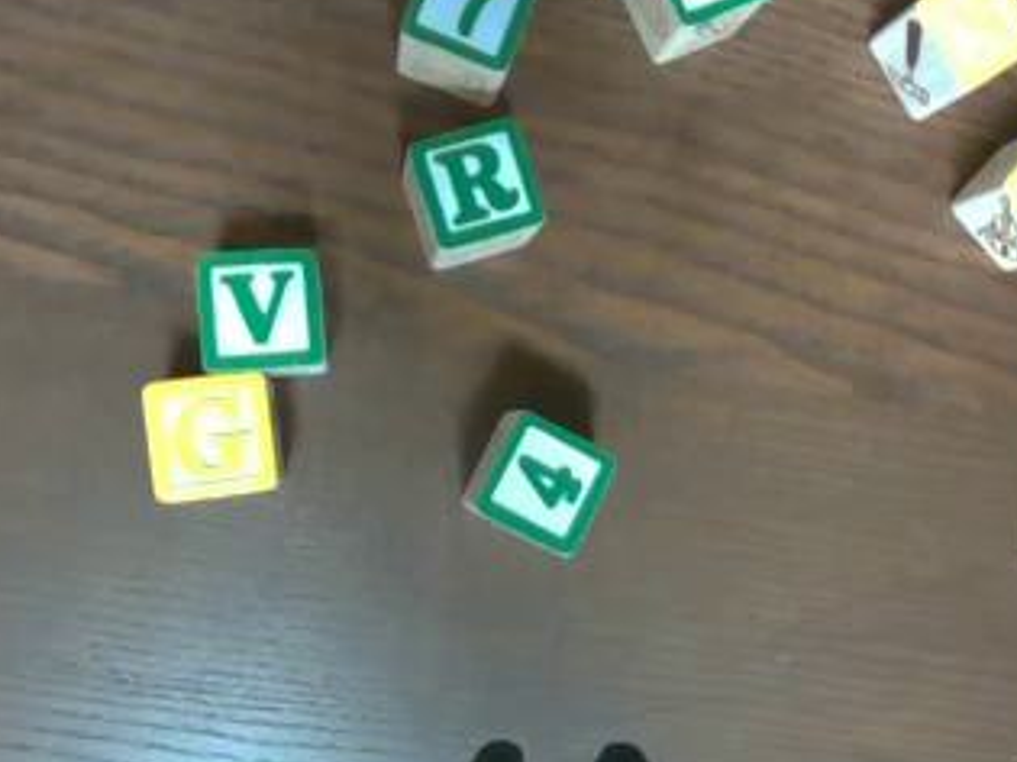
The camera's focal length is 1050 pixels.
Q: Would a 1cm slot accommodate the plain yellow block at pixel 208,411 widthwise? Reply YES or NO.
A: NO
